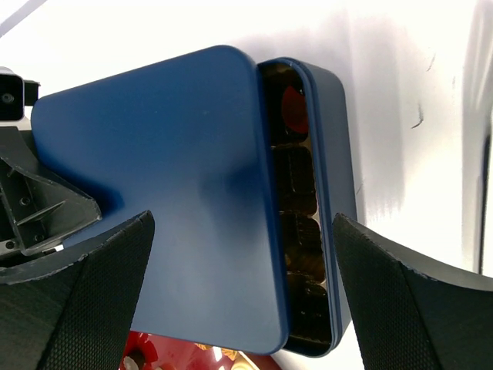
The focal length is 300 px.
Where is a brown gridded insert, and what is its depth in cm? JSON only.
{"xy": [310, 337], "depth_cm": 19.4}
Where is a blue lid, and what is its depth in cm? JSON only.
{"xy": [166, 138], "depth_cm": 17.5}
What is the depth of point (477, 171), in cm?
17.0
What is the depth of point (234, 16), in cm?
23.9
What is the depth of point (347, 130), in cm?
20.2
